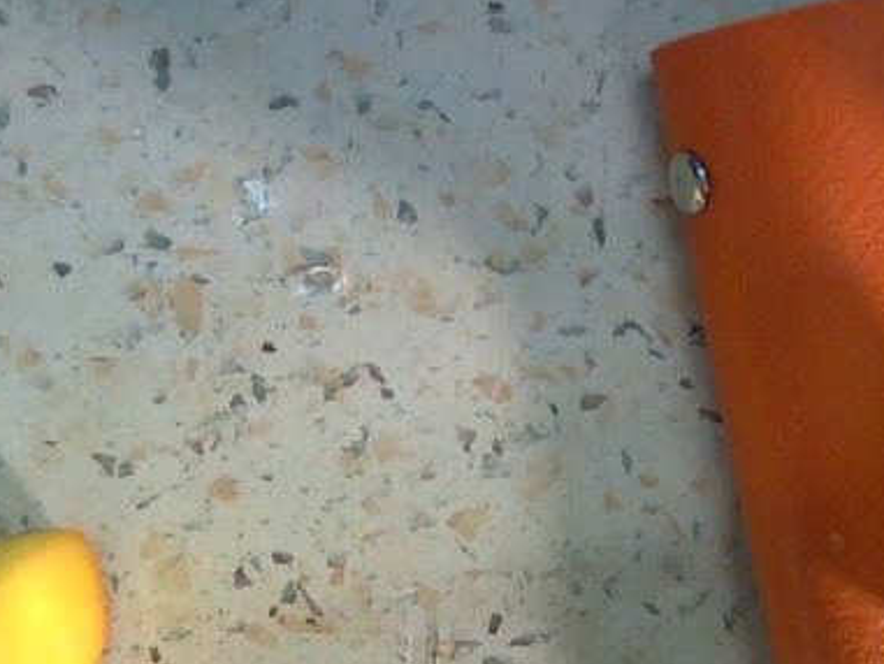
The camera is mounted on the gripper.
(1) State the up/down offset of the metal snap stud at column 685, row 172 from the gripper's pointing line in the gripper frame. Use millimetres.
Solution: 39mm up
(2) How far must I translate sideways so my jaws align with the metal snap stud at column 685, row 172, in millimetres?
Solution: 14mm right
(3) Ignoring left-right and up-down, how far ahead of the fingers along the gripper's axis is the metal snap stud at column 685, row 172, in millimetres?
Solution: Approximately 18mm
